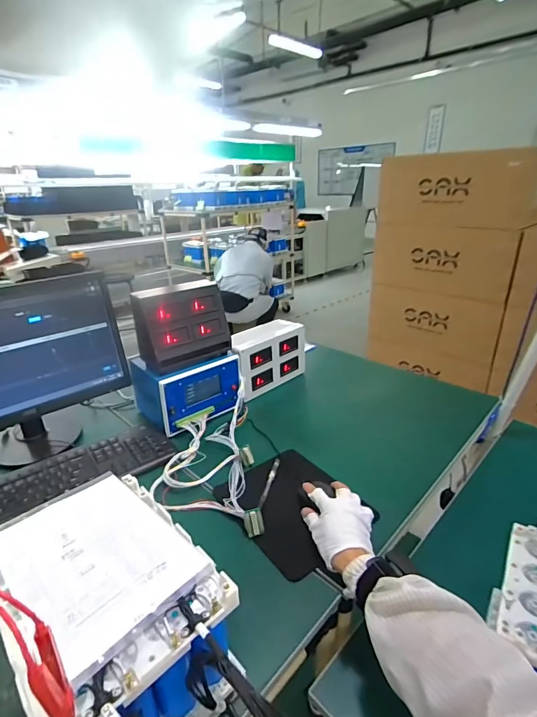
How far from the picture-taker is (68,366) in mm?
842

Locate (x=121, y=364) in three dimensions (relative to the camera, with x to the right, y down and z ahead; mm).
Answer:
(-346, 13, 908)

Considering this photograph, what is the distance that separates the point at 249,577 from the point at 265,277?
8.300 feet

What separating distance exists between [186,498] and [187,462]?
0.284 ft

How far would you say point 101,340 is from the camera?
0.873 meters

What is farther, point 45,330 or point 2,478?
point 45,330

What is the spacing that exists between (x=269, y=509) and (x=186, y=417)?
310 millimetres

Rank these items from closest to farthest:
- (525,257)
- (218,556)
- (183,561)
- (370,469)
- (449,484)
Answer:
(183,561)
(218,556)
(449,484)
(370,469)
(525,257)

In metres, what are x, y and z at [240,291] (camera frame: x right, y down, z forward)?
(-0.201, -0.475, 2.744)

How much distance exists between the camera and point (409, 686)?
15.50 inches

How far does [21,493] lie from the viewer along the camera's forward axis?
68.1 cm

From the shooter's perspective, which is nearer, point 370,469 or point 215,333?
point 215,333

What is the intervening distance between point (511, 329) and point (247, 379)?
1198 mm

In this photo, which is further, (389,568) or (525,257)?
(525,257)

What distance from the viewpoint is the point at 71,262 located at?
2.502 metres

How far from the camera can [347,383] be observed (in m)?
1.306

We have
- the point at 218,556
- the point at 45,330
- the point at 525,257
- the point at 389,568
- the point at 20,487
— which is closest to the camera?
the point at 389,568

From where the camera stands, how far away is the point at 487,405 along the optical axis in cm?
95.9

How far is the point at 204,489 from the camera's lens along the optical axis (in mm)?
705

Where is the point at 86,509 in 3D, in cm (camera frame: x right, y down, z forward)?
(-21.8, 18.1, 46.3)

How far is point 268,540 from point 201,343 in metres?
0.443

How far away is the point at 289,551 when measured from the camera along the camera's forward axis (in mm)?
577

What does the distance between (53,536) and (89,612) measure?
4.40 inches
